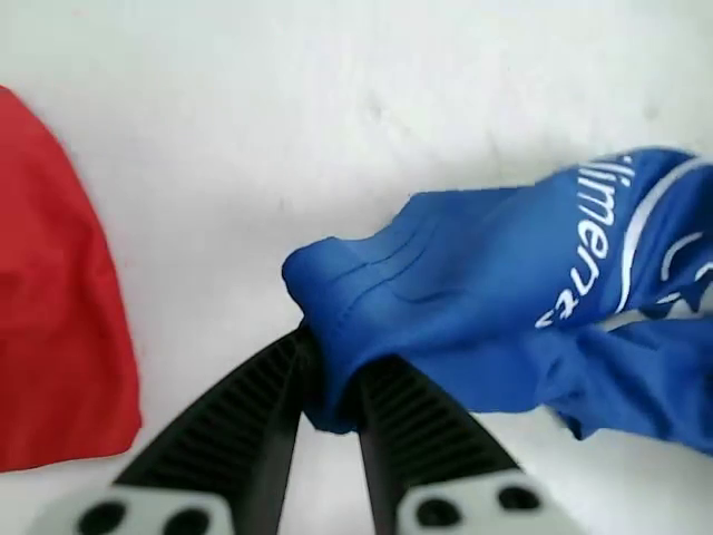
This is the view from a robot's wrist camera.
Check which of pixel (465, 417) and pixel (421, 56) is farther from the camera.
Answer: pixel (421, 56)
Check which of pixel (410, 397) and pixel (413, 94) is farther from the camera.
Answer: pixel (413, 94)
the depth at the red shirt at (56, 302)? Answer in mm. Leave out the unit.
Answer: 254
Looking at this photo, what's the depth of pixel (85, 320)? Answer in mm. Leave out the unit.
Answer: 253
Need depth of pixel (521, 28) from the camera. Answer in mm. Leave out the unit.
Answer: 260
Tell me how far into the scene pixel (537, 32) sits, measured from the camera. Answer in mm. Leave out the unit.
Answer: 258
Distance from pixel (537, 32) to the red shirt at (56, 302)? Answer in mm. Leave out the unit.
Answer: 279
